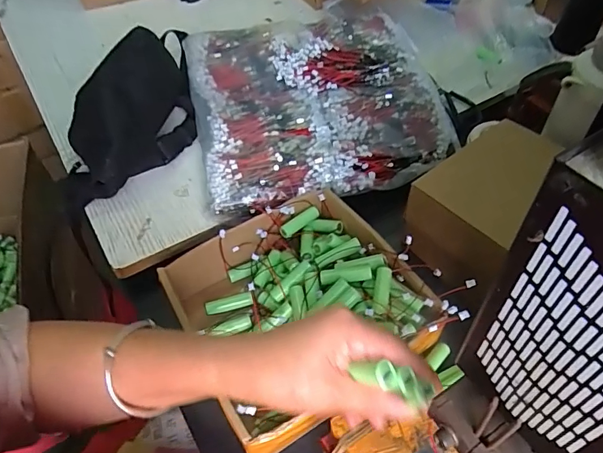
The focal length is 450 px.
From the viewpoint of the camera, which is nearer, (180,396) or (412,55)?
(180,396)

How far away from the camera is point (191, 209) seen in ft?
1.769

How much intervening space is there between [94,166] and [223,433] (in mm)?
329

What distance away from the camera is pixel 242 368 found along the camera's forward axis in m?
0.262

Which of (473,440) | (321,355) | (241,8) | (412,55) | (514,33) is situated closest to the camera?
(473,440)

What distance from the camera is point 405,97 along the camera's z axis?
574 mm

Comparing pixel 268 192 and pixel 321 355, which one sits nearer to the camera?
pixel 321 355

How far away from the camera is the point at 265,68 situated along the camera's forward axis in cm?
63.3

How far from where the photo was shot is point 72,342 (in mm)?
324

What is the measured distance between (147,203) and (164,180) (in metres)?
0.040

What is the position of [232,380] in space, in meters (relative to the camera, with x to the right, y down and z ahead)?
(-0.041, 0.092, 0.267)

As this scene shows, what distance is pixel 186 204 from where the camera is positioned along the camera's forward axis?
54.8 cm

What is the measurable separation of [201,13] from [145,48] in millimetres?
332

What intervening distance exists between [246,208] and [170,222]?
0.094m

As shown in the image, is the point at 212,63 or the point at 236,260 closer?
the point at 236,260

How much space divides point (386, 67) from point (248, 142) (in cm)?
22.1

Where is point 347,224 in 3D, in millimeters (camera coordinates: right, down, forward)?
(50, -2, 481)

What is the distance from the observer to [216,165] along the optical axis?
51.7cm

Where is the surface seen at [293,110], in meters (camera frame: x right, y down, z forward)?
(-0.009, -0.143, 0.554)

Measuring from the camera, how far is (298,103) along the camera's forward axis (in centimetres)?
57.0

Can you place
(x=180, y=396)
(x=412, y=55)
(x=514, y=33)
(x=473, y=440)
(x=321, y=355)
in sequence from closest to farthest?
(x=473, y=440), (x=321, y=355), (x=180, y=396), (x=412, y=55), (x=514, y=33)

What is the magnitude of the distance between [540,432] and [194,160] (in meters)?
0.500

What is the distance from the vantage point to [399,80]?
23.15 inches
